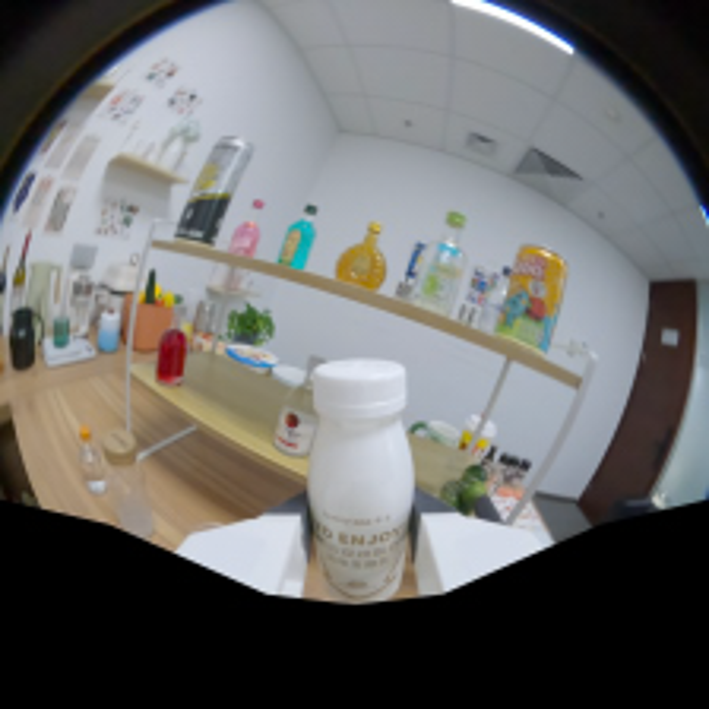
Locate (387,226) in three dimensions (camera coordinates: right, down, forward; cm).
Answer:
(25.3, -99.9, 194.8)

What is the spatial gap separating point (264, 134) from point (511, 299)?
1.700m

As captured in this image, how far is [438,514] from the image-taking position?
0.306 feet

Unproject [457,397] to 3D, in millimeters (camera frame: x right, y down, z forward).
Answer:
(787, 313, 2008)

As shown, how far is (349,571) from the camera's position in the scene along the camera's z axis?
3.82 inches

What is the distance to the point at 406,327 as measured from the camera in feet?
6.618

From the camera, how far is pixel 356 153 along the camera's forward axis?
1904mm

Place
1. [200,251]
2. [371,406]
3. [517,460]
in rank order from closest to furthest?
[371,406]
[200,251]
[517,460]

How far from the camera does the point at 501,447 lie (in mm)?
1987

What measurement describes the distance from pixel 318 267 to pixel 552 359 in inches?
80.14

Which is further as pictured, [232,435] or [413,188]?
[413,188]

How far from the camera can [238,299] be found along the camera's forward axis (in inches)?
66.86

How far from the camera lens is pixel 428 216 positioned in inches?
74.01

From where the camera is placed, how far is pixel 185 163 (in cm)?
79.0

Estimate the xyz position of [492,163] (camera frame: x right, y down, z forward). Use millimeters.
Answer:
(1116, -1574, 1605)

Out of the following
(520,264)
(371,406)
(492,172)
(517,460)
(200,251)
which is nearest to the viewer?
(371,406)

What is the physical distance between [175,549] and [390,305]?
0.358 meters

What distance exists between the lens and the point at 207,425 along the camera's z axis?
0.249 m

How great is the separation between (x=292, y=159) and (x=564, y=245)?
2264 mm

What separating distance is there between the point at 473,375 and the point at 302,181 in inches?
78.68

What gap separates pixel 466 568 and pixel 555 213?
2.665 meters

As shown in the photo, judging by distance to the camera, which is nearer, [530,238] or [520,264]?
[520,264]

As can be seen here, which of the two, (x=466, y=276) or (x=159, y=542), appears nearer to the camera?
(x=159, y=542)
